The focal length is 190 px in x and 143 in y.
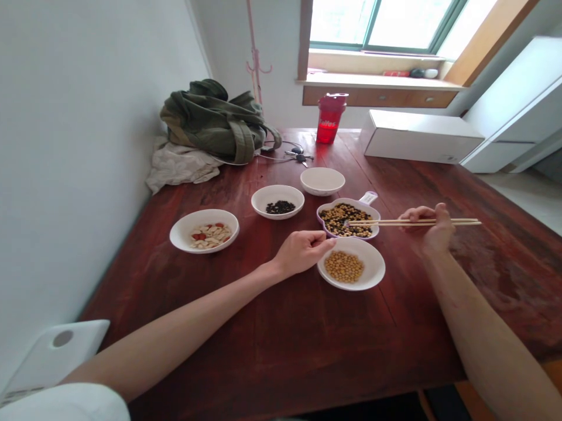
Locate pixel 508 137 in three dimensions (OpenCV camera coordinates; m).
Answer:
(1.996, -0.857, 1.389)

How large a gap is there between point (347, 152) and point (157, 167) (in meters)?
0.61

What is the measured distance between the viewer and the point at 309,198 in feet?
1.59

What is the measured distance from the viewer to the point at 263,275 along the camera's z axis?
0.30 metres

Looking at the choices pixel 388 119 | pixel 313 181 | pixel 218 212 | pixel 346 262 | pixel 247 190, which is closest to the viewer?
pixel 346 262

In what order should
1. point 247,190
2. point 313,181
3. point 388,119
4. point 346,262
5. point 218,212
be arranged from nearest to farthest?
1. point 346,262
2. point 218,212
3. point 313,181
4. point 247,190
5. point 388,119

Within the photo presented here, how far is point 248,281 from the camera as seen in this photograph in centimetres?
29.3

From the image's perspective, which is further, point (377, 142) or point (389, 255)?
point (377, 142)

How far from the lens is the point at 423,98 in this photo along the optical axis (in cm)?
152.5

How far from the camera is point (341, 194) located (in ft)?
1.66

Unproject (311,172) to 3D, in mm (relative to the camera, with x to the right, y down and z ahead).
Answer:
(82, -135, 485)

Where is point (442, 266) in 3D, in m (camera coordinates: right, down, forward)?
(0.270, 0.124, 0.283)

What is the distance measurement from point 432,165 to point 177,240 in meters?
0.83

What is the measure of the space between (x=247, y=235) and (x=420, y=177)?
1.930 ft

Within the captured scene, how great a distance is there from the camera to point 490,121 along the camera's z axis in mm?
1381

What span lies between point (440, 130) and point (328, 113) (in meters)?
0.38

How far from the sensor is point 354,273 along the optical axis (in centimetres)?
34.0

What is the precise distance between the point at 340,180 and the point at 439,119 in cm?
56.7

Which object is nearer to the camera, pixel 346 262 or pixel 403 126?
pixel 346 262

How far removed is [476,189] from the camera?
1.705ft

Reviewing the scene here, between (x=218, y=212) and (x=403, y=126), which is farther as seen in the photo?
(x=403, y=126)

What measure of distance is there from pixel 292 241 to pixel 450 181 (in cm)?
61.4

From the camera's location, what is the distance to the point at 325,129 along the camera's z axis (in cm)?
65.9
